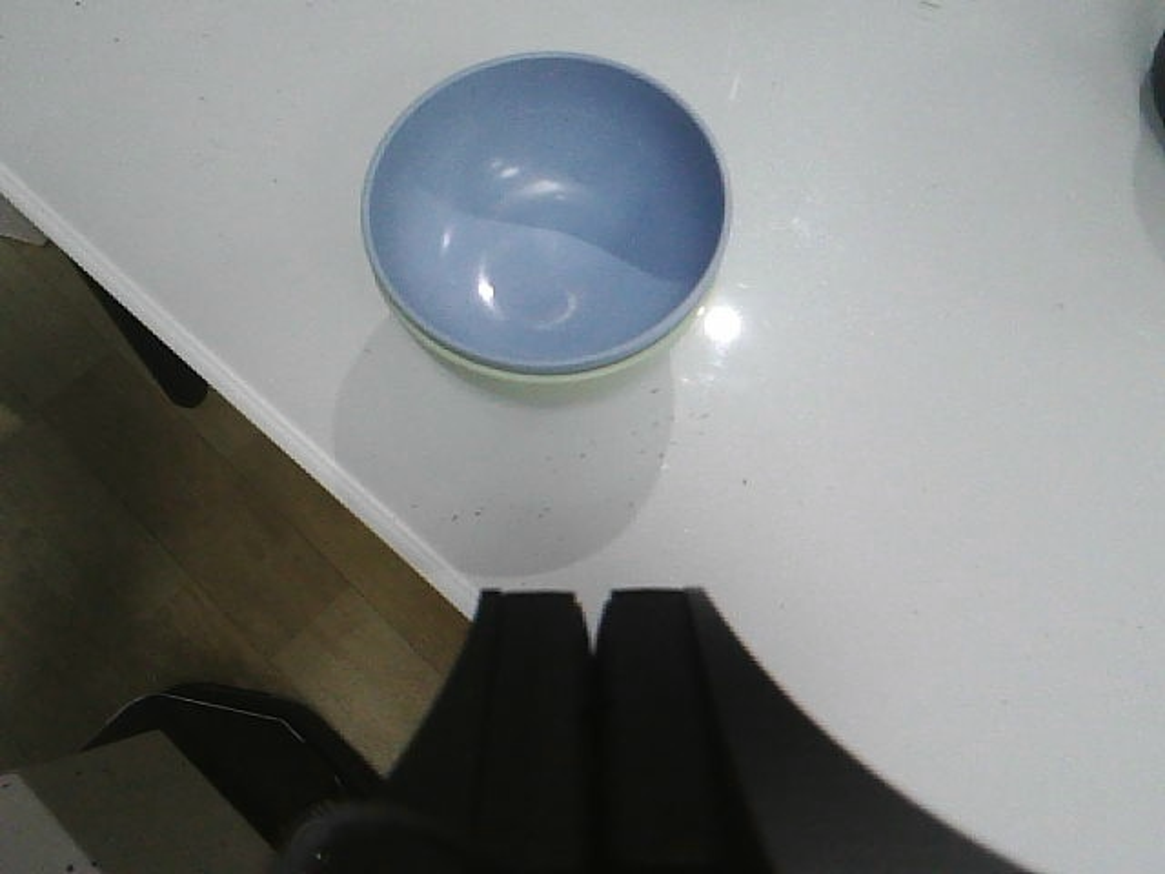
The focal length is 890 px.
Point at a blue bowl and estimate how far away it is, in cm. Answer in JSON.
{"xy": [548, 201], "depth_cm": 38.7}
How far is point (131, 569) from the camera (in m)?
1.125
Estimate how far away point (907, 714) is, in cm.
32.3
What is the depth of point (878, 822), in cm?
7.3
